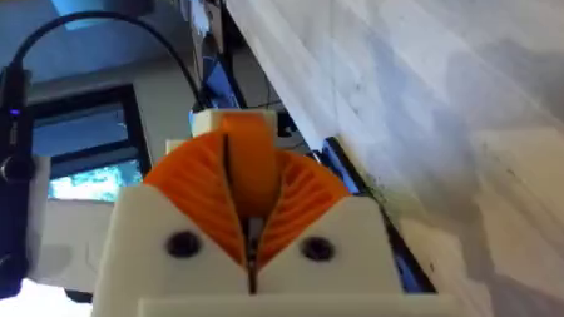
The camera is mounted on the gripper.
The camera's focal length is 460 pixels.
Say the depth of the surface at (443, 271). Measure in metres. 0.374 m
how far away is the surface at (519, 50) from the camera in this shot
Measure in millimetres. 248 mm
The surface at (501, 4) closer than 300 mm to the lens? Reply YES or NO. YES
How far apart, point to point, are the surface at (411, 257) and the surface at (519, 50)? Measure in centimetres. 21.6 cm
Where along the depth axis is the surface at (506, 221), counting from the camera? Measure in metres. 0.292 m
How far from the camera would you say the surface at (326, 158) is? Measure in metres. 0.525 m
